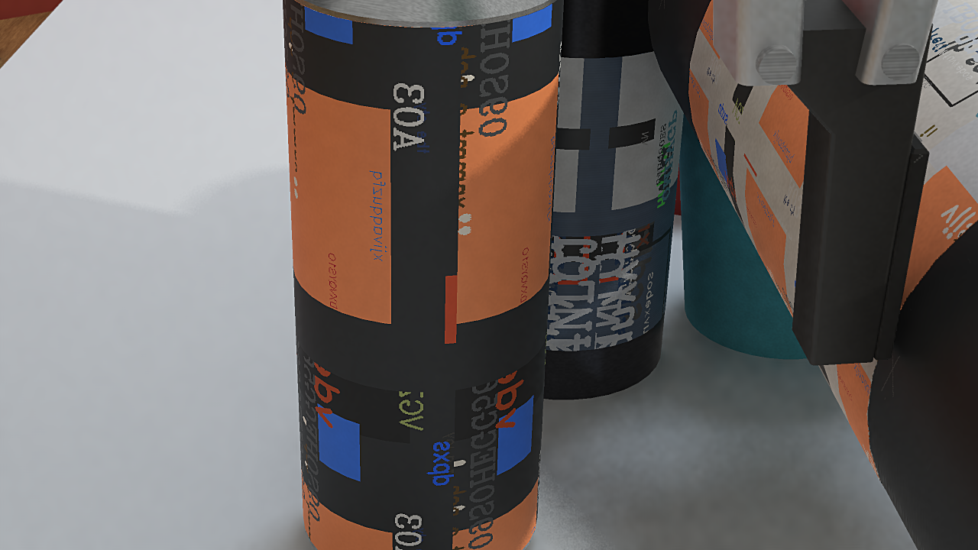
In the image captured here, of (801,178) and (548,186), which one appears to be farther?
(548,186)

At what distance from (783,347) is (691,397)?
0.034 m

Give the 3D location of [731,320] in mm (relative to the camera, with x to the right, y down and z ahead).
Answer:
(67, 12, 417)

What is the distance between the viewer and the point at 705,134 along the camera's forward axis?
30.2 cm

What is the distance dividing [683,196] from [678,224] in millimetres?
73

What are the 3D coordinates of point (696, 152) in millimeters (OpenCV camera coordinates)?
(55, -32, 401)

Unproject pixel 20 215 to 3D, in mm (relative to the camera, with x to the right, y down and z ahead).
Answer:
(-149, -19, 484)

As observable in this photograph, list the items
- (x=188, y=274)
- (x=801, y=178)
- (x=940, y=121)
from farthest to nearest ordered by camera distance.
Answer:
(x=188, y=274), (x=801, y=178), (x=940, y=121)

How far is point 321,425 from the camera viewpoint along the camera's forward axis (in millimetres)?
314

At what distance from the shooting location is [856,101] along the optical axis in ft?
0.609

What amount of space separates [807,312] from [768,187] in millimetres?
59

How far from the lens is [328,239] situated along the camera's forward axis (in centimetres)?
29.1

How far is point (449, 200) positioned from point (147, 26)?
0.400 meters

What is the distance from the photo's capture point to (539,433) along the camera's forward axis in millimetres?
329

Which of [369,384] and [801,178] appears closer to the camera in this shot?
[801,178]

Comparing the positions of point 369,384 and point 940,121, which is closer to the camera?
point 940,121

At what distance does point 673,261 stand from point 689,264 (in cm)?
4.3

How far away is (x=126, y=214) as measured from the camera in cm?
48.7

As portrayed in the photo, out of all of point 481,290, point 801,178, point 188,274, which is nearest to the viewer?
point 801,178

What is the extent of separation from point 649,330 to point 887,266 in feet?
0.664

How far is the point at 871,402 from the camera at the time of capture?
0.217m

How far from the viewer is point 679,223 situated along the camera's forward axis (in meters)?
0.491

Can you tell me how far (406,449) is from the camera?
30.6 cm
